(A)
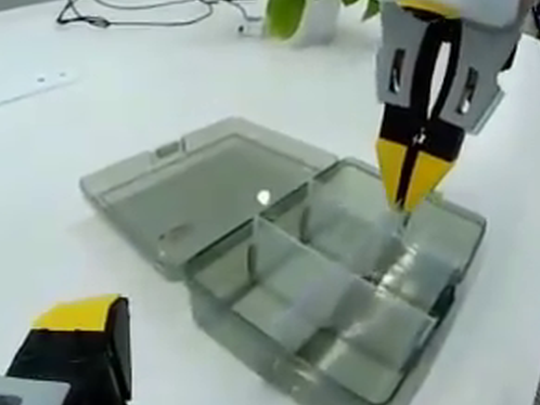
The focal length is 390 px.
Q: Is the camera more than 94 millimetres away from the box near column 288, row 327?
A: yep
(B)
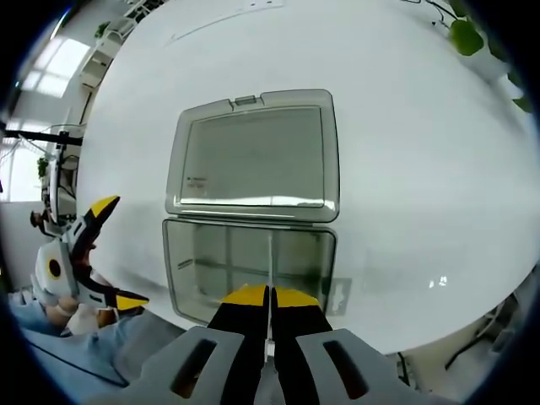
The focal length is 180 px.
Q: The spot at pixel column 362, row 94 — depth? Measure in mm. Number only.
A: 149
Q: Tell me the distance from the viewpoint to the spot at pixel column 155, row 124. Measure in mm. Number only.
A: 221
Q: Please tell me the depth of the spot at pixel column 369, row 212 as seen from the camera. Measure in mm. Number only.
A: 154
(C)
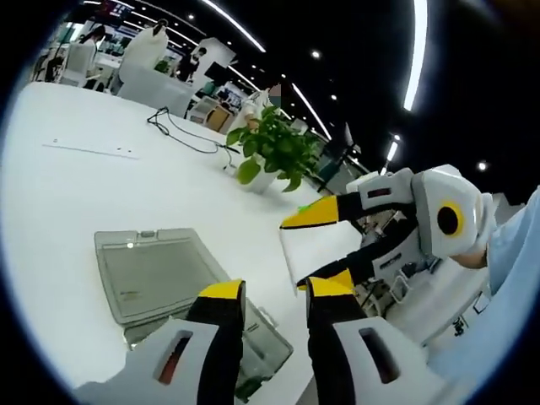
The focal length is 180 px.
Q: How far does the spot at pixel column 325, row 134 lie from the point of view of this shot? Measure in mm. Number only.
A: 5213
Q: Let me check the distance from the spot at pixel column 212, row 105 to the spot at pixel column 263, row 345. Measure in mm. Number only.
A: 3022
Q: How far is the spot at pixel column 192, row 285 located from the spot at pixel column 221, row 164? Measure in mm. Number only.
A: 579
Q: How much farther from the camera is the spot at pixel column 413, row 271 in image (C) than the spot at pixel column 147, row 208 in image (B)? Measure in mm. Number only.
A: 1786
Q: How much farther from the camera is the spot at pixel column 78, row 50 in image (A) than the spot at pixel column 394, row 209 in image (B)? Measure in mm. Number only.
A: 409
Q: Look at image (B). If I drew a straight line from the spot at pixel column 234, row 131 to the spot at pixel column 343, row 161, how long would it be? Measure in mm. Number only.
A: 110
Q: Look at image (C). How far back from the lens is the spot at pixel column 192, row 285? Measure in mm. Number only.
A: 190
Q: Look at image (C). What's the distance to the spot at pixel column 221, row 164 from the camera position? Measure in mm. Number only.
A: 696
